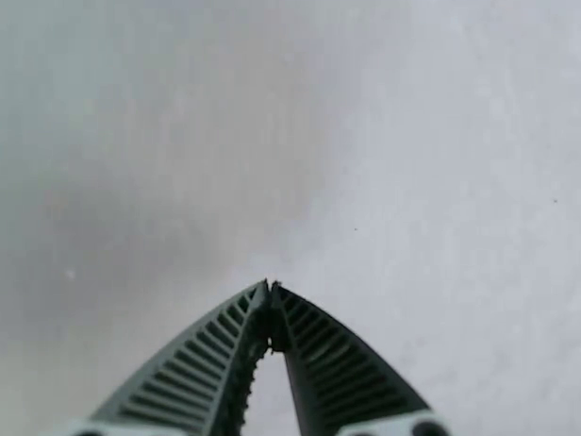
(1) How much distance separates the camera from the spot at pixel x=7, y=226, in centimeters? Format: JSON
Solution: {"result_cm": 13}
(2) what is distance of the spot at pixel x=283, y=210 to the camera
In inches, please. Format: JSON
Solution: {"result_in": 5}
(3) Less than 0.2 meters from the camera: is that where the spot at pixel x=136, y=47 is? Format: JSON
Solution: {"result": true}
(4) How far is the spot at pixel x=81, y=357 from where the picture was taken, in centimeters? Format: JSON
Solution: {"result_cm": 13}
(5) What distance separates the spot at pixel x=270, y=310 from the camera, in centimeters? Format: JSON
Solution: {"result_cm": 11}
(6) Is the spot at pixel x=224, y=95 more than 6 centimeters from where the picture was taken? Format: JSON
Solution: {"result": true}
